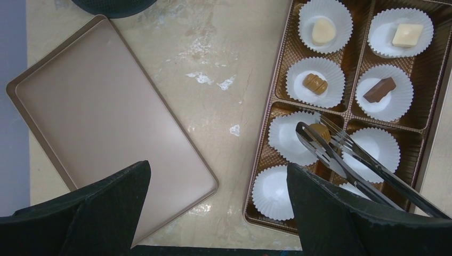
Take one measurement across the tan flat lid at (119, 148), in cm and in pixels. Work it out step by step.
Physical size ~ 32.7 cm
Edge pixels: (53, 49), (169, 222)
Apparent size = sqrt((169 - 53)**2 + (222 - 49)**2) = 208 px
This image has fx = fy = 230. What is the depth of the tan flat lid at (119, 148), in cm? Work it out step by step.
Depth = focal length * physical size / apparent size = 230 * 32.7 / 208 = 36.2 cm
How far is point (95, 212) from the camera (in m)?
0.086
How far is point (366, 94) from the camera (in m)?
0.314
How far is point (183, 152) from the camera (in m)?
0.350
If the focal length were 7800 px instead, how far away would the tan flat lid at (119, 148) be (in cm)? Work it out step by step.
Depth = focal length * physical size / apparent size = 7800 * 32.7 / 208 = 1226.3 cm
